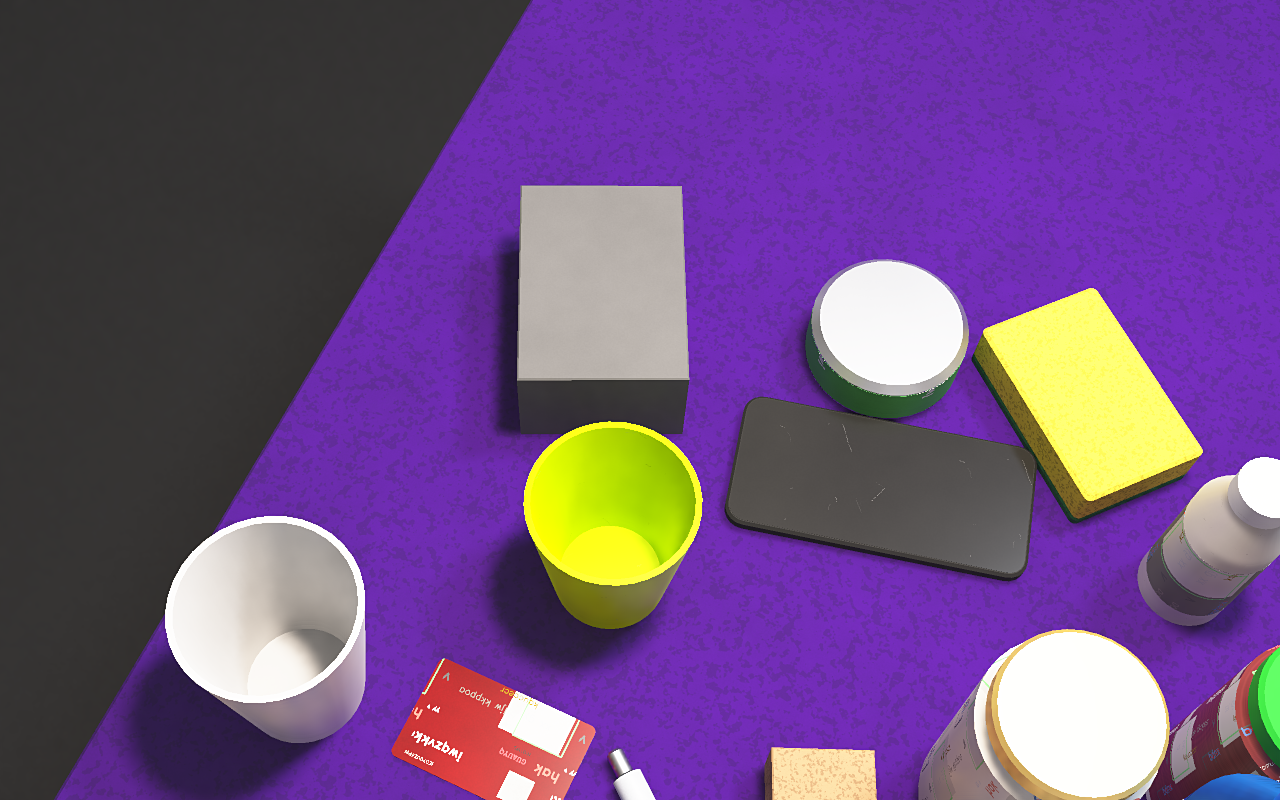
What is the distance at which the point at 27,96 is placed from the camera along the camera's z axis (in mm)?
2038

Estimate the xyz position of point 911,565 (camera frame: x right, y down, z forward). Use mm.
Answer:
(141, 86, 824)

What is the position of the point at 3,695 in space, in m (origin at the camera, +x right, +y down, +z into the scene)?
(-0.671, 0.312, 1.675)

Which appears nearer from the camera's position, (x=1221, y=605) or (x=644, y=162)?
(x=1221, y=605)

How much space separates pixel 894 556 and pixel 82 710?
1139 mm

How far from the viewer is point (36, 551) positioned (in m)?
1.75

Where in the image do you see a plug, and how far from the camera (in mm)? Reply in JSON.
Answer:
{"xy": [628, 778], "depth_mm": 753}

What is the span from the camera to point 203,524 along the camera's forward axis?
5.816 ft

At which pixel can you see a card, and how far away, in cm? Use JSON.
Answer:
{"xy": [492, 738], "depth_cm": 77.4}

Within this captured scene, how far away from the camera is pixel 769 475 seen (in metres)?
0.84

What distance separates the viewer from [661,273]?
82.8cm

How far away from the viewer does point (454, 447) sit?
2.778 ft

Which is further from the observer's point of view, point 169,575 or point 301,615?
point 169,575

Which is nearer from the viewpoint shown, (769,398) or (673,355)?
(673,355)

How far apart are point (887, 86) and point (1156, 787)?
0.44 m

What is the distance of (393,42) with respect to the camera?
6.886ft

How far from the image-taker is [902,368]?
2.750 ft

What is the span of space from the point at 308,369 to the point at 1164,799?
131.0 centimetres

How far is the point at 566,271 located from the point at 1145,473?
1.038ft
